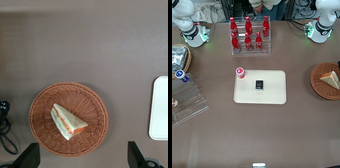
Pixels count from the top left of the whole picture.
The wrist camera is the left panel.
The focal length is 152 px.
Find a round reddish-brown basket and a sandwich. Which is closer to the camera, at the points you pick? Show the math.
Round reddish-brown basket: at (94, 135), depth ≈ 59.7 cm
Sandwich: at (67, 122), depth ≈ 50.4 cm
Depths: 50.4 < 59.7
Answer: sandwich
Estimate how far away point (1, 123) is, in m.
0.606
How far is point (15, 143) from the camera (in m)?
0.627
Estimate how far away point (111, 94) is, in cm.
59.5
